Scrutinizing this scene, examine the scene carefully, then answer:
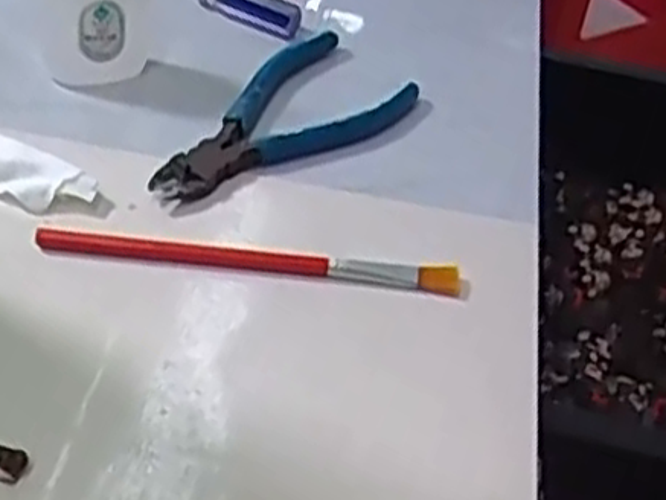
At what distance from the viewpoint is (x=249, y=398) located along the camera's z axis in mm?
312

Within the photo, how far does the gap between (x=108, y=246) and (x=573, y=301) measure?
1.604 ft

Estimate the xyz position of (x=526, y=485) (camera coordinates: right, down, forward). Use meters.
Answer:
(0.056, 0.068, 0.300)

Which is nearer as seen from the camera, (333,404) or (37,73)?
(333,404)

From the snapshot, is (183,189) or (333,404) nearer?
(333,404)

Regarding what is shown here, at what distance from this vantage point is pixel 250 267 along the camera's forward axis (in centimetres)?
35.1

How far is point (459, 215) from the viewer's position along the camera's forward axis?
38.9 centimetres

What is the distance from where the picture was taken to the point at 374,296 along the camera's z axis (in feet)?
1.150

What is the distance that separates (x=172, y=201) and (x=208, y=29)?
120mm

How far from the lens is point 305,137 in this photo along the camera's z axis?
1.321ft

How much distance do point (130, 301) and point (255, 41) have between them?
166mm

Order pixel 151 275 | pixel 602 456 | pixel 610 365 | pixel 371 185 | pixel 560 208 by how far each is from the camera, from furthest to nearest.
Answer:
pixel 560 208
pixel 610 365
pixel 602 456
pixel 371 185
pixel 151 275

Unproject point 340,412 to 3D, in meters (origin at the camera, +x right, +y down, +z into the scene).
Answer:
(0.002, 0.049, 0.315)

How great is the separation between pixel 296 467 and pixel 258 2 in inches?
9.51

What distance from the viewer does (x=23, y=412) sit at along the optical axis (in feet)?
0.968

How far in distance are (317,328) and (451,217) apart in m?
0.080

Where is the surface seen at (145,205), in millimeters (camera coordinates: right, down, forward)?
(-67, -16, 369)

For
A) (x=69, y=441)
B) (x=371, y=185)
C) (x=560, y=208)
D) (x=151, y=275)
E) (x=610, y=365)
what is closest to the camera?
(x=69, y=441)

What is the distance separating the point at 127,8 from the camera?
41.0 cm

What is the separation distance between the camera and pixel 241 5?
0.464 meters

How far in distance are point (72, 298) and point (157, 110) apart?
0.364 feet

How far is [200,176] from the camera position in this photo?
375mm

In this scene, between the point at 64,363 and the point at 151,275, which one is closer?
the point at 64,363
